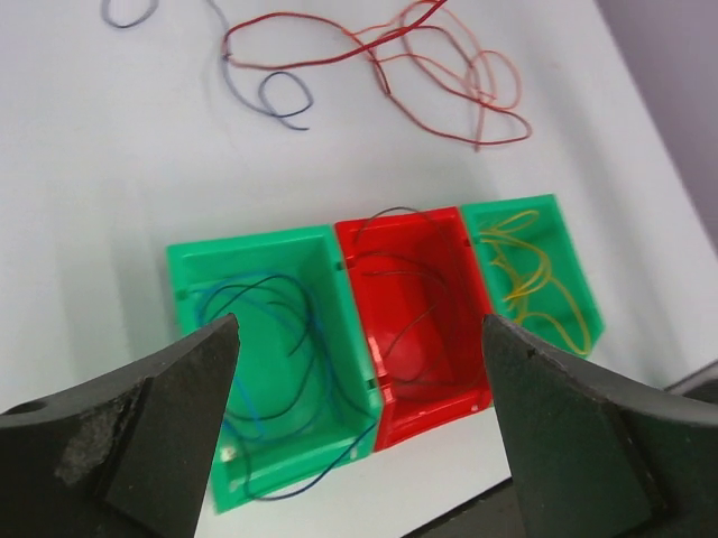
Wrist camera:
Q: Estimate the distance between the camera and the spot at (548,170).
A: ~557 mm
Q: Estimate how far from the lens the spot at (259,96) is.
A: ~430 mm
Q: The spot at (10,132) is less than 600 mm from camera, true?
A: yes
Q: In this image, which is closer: the spot at (525,149) or the spot at (337,428)?
A: the spot at (337,428)
